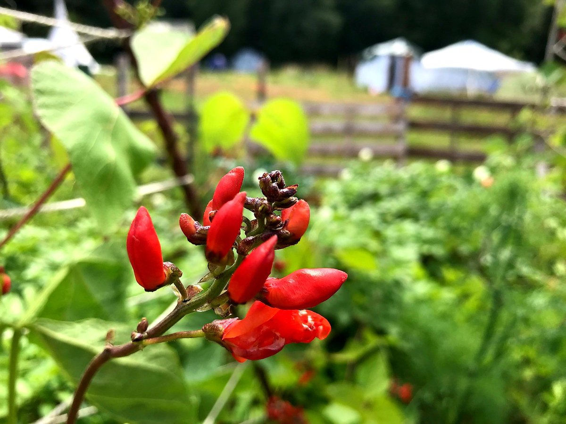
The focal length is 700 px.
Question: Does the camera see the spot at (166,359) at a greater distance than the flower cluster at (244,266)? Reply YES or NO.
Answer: YES.

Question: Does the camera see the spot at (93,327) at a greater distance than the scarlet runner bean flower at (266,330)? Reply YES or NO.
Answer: YES.

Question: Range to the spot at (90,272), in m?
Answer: It's roughly 0.220 metres from the lens.

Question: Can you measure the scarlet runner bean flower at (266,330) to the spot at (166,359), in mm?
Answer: ~41 millimetres

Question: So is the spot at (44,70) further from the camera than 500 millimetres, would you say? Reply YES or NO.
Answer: NO.

